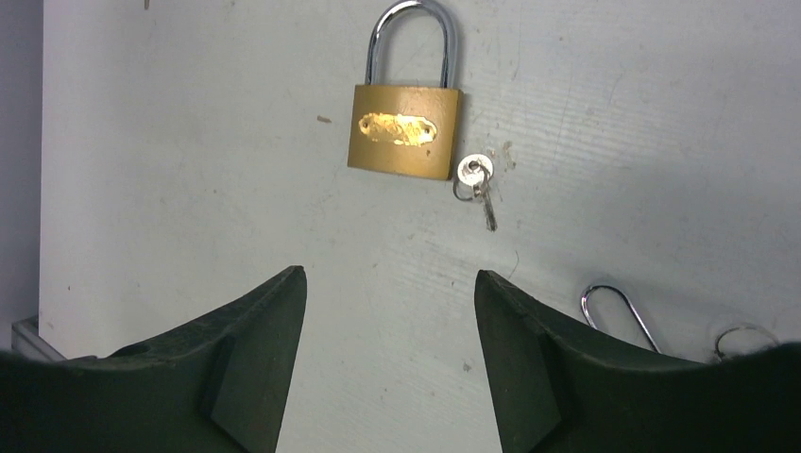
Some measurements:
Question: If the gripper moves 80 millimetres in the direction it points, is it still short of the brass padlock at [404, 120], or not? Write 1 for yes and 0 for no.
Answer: 1

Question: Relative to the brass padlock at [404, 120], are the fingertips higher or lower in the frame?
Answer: lower

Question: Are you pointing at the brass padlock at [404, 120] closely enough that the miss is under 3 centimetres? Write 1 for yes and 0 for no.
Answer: 1

